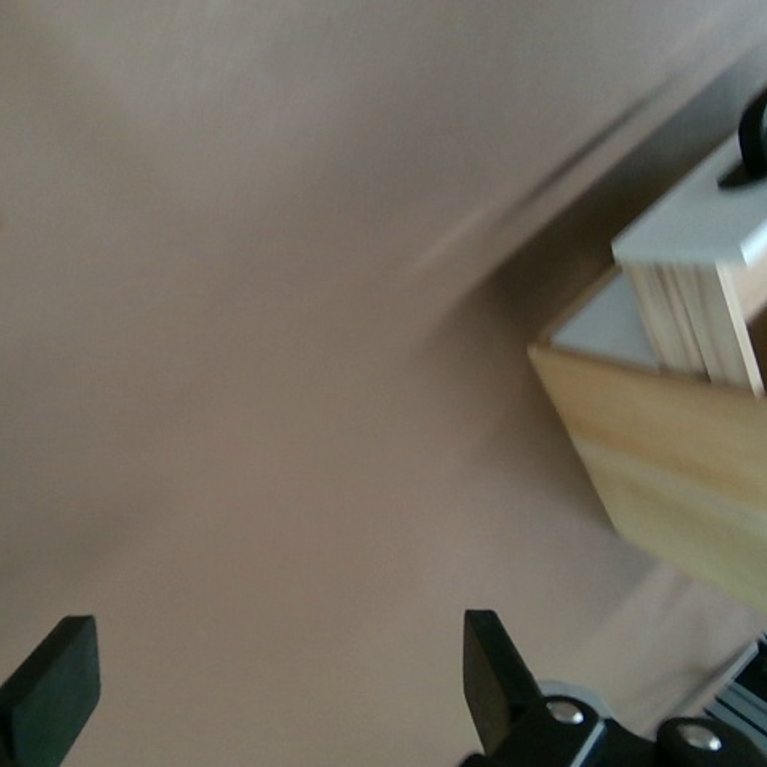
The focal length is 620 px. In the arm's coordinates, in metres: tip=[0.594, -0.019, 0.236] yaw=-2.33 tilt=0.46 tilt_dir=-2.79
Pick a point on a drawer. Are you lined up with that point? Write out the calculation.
Drawer: pixel (710, 240)
Spot straight below the gripper: (141, 390)
Error right in the picture ≈ 0.266 m
Error up in the picture ≈ 0.087 m
Picture right, in the arm's axes = (cos(yaw), sin(yaw)) = (cos(-2.33), sin(-2.33)) = (-0.688, -0.725)
Picture up, in the arm's axes = (-sin(yaw), cos(yaw)) = (0.725, -0.688)
Move = error right × picture right + error up × picture up = 0.266 × (-0.688, -0.725) + 0.087 × (0.725, -0.688) = (-0.120, -0.253) m
Goal = tip + move = (0.594, -0.019) + (-0.120, -0.253) = (0.474, -0.272) m
Distance to move = √((-0.120)² + (-0.253)²) = 0.280 m
Lined up (within 0.02 m)? 0.280 ≥ 0.02, so no
